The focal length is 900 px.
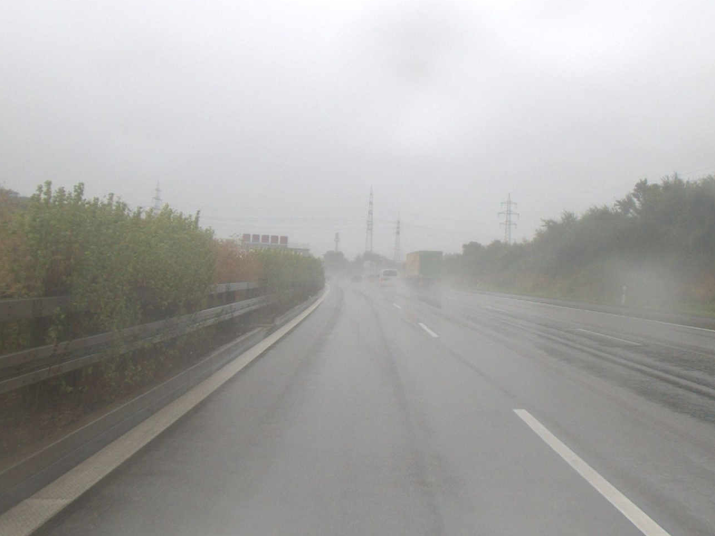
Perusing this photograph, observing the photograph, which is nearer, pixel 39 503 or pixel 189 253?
pixel 39 503

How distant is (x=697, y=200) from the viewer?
5268 cm

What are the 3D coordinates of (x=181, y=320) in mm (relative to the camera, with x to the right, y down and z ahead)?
(-2544, 724, 13181)

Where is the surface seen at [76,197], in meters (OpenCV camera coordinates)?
(-2.95, -0.71, 9.64)

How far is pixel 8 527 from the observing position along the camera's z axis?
5.45m

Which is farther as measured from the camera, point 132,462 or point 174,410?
point 174,410

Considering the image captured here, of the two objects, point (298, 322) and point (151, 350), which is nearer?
point (151, 350)

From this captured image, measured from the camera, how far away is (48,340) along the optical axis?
31.6 feet

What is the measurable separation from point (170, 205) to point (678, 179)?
47757 millimetres

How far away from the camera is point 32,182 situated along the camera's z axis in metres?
9.65

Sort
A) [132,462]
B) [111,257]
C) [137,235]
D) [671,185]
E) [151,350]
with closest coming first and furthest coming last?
[132,462] < [111,257] < [137,235] < [151,350] < [671,185]

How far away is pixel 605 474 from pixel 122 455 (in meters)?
3.90

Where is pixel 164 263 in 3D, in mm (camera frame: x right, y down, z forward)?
(-2523, -51, 11932)

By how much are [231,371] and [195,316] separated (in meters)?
1.94

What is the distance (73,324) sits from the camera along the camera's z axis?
9.98 metres

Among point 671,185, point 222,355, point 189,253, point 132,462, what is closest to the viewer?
point 132,462

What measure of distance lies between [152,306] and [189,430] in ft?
12.7

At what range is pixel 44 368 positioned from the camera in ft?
27.8

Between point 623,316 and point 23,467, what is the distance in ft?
148

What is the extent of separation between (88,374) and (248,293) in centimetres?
1650

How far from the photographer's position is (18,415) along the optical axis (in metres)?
8.87

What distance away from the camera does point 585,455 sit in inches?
294

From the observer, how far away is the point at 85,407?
349 inches
